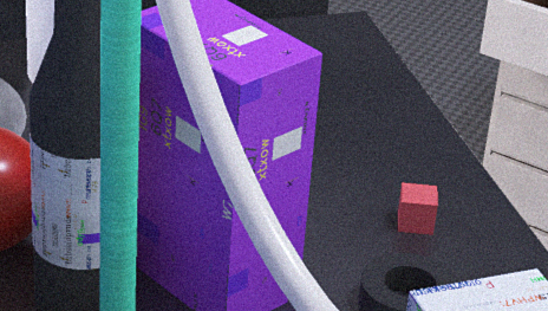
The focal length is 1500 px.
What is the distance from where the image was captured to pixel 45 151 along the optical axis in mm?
826

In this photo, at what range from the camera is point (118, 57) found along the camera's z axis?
0.688 m

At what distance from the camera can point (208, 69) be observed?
0.642m

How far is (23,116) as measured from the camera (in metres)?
1.049

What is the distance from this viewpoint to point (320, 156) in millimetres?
1059

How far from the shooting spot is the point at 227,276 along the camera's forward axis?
2.823ft

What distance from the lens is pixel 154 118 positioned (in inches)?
34.04

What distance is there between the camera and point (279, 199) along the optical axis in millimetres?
861

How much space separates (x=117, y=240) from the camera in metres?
0.743
